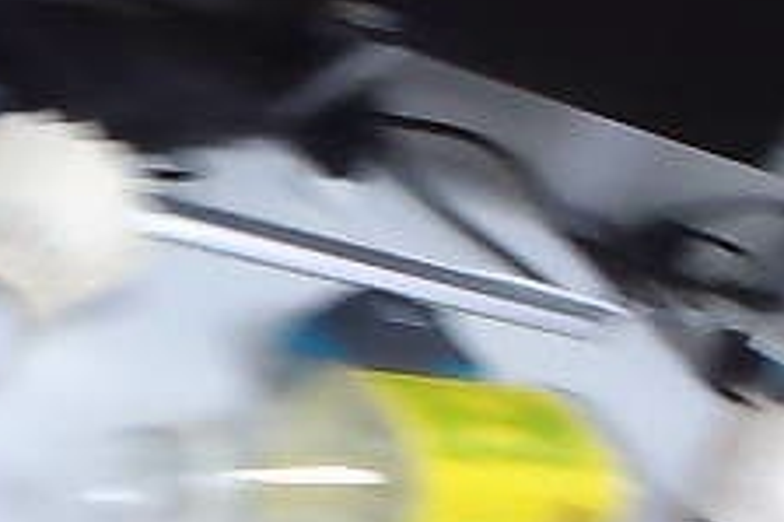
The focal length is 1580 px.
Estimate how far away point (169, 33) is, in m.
0.672
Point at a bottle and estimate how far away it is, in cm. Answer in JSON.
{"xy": [372, 499], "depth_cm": 39.6}
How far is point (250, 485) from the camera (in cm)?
38.8
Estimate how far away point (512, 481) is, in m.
0.423
